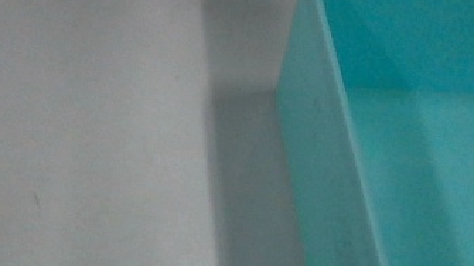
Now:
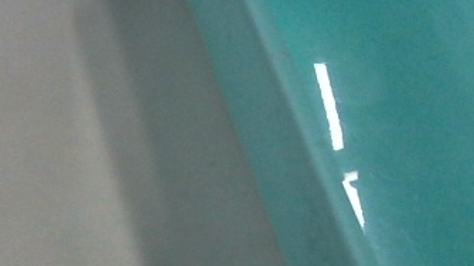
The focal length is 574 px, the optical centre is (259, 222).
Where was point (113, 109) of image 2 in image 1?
[248, 168]
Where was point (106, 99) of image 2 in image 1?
[244, 162]
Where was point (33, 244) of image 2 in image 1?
[196, 242]
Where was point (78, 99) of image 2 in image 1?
[226, 159]
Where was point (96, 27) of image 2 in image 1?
[238, 116]
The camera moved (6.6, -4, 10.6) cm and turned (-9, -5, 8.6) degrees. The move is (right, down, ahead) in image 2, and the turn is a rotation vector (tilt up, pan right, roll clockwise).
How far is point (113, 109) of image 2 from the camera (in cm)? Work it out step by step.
Same point in image 1: (248, 168)
Lens distortion: small
With the camera's turn undone = (248, 168) rotated by (9, 5, -8.6) degrees = (283, 74)
Disparity in x = 283 - 113 = 170 px
Pixels from centre = 283 - 259 = 24 px
Depth = (focal length * move right - pixels from centre * move ahead) / disparity = (574 * 6.6 - 24 * 10.6) / 170 = (3788.4 - 254.4) / 170 = 3534 / 170 = 20.8 cm
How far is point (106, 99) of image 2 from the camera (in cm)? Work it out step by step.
Same point in image 1: (244, 162)
Lens distortion: small
With the camera's turn undone = (244, 162) rotated by (9, 5, -8.6) degrees = (278, 68)
Disparity in x = 278 - 106 = 172 px
Pixels from centre = 278 - 259 = 19 px
Depth = (focal length * move right - pixels from centre * move ahead) / disparity = (574 * 6.6 - 19 * 10.6) / 172 = (3788.4 - 201.4) / 172 = 3587 / 172 = 20.9 cm
